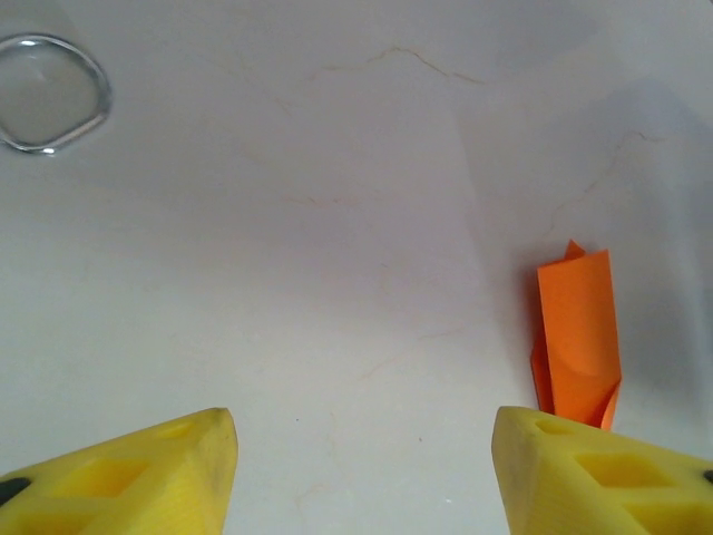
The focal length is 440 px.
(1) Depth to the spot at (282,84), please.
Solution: Around 21.6cm.
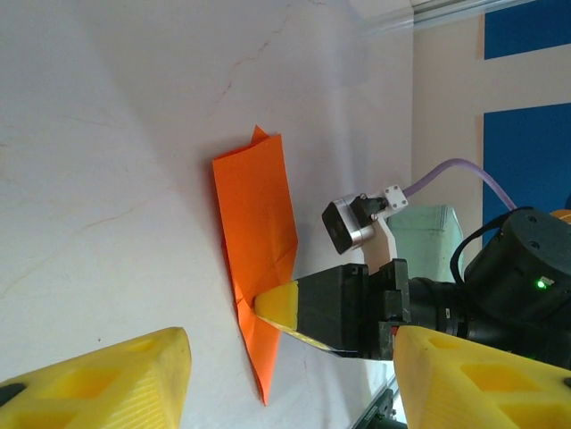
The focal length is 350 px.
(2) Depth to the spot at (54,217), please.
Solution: Around 14.8cm.
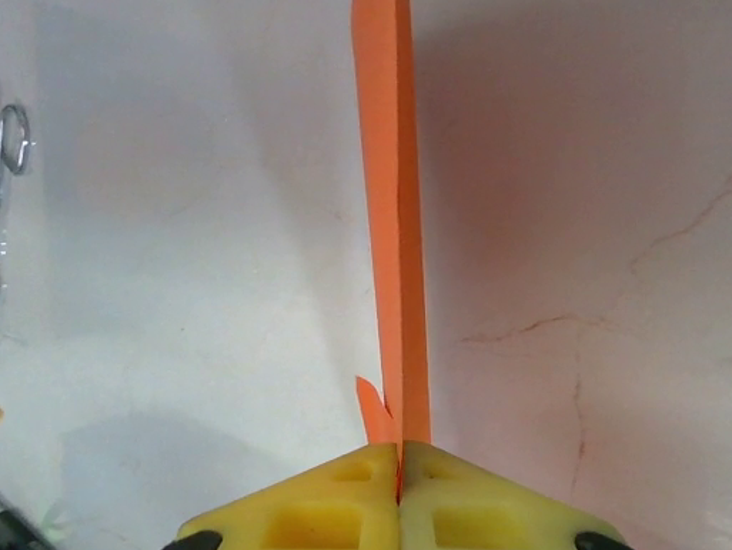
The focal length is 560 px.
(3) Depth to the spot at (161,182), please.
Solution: Around 27.3cm.
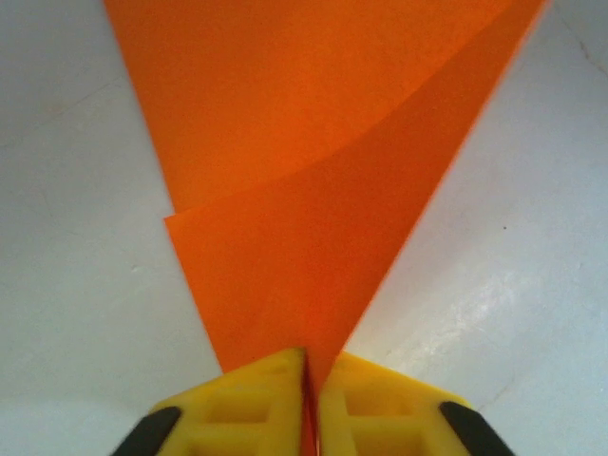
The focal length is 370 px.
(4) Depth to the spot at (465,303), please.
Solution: Around 10.1cm.
